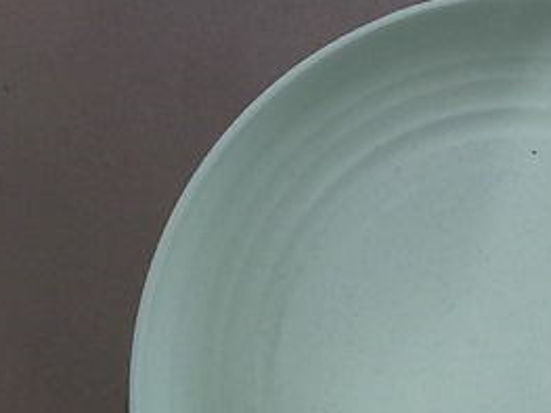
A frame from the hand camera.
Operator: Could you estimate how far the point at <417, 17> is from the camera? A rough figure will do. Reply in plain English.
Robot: The point at <417, 17> sits about 11 in away.
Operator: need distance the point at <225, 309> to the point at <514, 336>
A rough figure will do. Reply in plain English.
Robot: Roughly 3 in in a straight line.
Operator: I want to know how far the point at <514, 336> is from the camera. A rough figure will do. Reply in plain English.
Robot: The depth is 11 in.
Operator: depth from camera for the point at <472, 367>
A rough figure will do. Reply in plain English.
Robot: 11 in, roughly.
